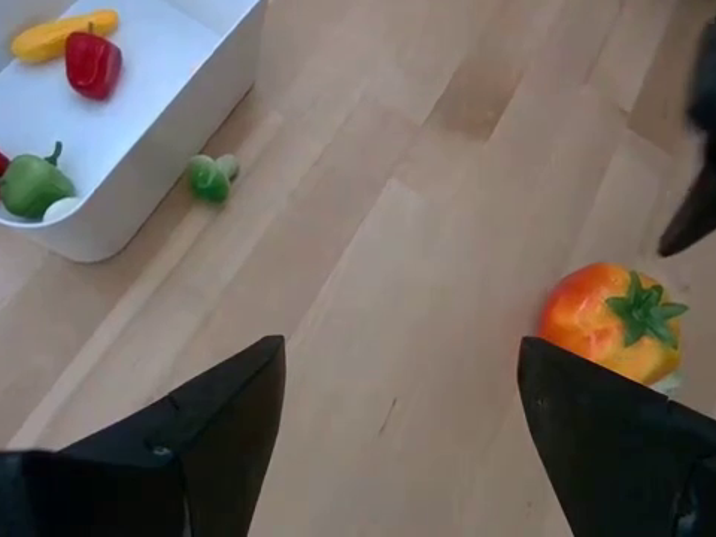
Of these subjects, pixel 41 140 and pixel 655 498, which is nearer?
pixel 655 498

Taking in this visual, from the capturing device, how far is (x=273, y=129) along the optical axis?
327 mm

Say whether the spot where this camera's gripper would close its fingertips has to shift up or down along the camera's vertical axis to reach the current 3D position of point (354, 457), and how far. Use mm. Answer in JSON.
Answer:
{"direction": "down", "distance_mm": 89}

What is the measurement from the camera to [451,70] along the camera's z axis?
1.218 feet

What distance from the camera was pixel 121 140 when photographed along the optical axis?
0.300 metres

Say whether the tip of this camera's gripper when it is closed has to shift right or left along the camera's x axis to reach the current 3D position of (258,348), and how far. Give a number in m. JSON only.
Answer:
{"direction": "left", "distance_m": 0.031}

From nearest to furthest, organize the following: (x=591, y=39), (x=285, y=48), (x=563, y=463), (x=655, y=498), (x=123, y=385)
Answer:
(x=655, y=498)
(x=563, y=463)
(x=123, y=385)
(x=285, y=48)
(x=591, y=39)

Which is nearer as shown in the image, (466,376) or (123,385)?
(123,385)

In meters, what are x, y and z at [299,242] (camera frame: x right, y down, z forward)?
(-0.038, -0.017, 0.308)

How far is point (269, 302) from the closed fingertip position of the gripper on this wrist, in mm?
196

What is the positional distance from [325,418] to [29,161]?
216 millimetres

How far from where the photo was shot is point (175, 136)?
10.16 inches

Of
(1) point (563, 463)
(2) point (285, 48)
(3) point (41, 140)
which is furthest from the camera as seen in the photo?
(2) point (285, 48)

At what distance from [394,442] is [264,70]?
26.2 centimetres

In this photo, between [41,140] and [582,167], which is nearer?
[41,140]

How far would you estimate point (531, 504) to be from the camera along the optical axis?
0.956 feet

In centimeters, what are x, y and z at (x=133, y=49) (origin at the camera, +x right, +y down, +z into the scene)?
(-14.8, -14.4, 31.8)

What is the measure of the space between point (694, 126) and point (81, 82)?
1.014 ft

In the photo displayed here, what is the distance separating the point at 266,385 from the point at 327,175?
249 mm

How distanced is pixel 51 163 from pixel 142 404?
0.480ft

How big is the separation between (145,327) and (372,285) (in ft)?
0.450

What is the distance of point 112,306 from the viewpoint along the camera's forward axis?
0.275 metres

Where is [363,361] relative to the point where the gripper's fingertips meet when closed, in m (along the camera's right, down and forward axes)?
(-0.008, 0.037, 0.186)

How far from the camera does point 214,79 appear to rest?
26.3 centimetres

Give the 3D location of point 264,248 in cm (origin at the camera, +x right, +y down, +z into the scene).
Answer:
(-5.8, -1.2, 30.3)

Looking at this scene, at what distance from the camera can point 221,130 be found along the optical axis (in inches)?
12.56

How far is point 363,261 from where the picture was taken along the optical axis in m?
0.313
